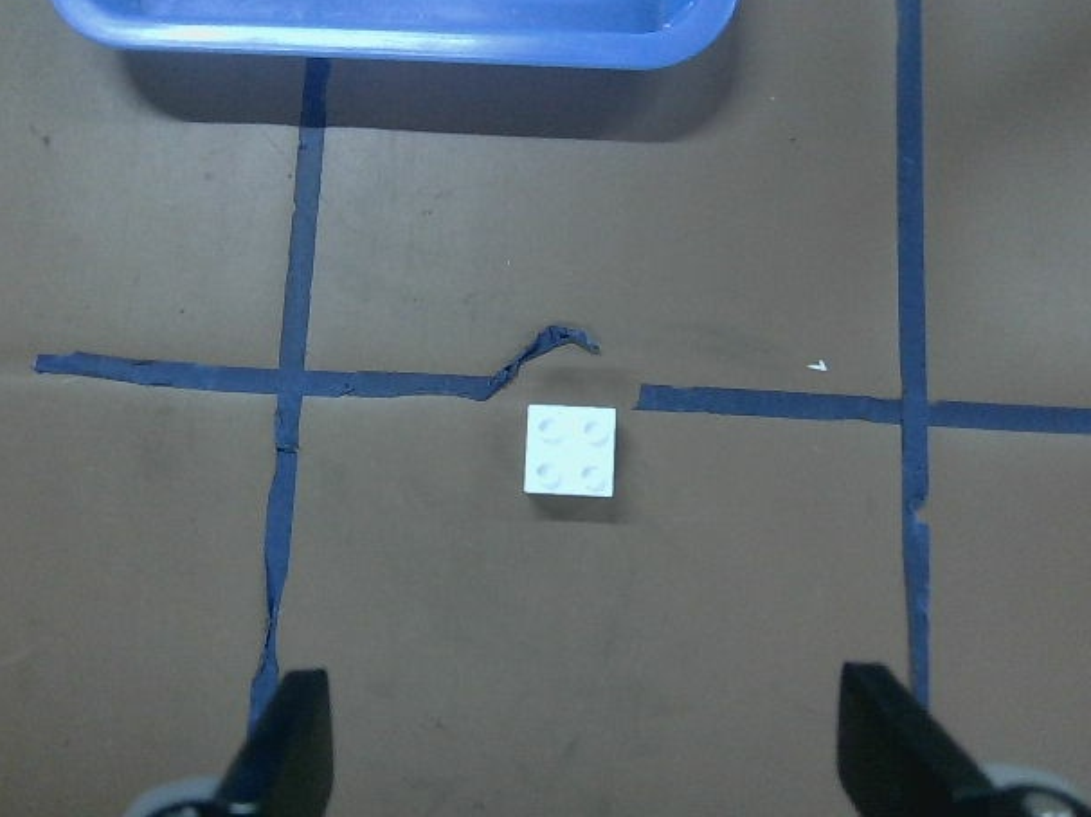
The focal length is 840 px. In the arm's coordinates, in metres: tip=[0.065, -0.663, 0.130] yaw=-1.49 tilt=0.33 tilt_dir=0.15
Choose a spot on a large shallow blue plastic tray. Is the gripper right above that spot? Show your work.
Large shallow blue plastic tray: pixel (492, 8)
Where the gripper would land: (565, 631)
Offset right in the image ≈ -0.020 m
Offset up in the image ≈ 0.245 m
Image right, in the arm's axes = (cos(yaw), sin(yaw)) = (cos(-1.49), sin(-1.49)) = (0.081, -0.997)
Image up, in the arm's axes = (-sin(yaw), cos(yaw)) = (0.997, 0.081)
Move = offset right × image right + offset up × image up = -0.020 × (0.081, -0.997) + 0.245 × (0.997, 0.081) = (0.243, 0.040) m
New position = tip + move = (0.065, -0.663) + (0.243, 0.040) = (0.308, -0.623) m
Distance to move = √(0.243² + 0.040²) = 0.246 m
Lined up (within 0.02 m)? 0.246 ≥ 0.02, so no
